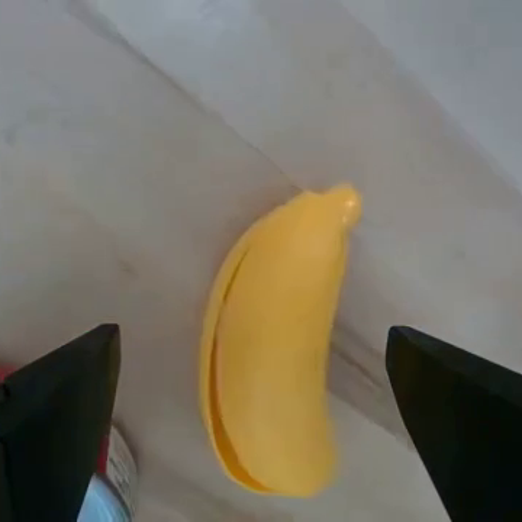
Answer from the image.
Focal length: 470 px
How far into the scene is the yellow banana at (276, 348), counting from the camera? 12.3cm
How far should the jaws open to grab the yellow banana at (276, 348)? 3.6cm
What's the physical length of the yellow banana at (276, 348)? 8.4cm
